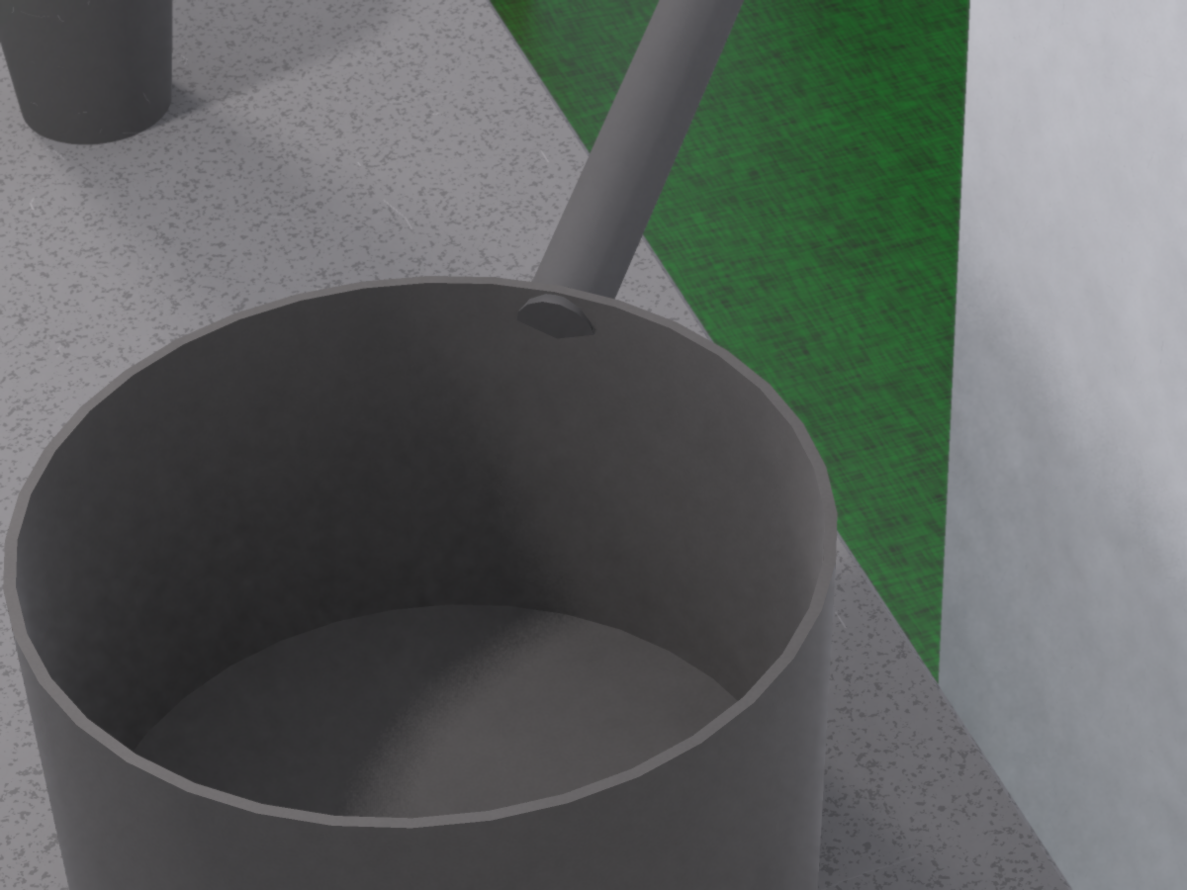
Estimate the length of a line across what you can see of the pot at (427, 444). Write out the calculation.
Actual span ≈ 18.9 cm
Endpoints: (47, 444), (813, 444)
Span in the image = 813 - 47 = 766 px
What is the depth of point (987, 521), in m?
1.695
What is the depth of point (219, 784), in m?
0.938
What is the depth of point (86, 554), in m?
0.899
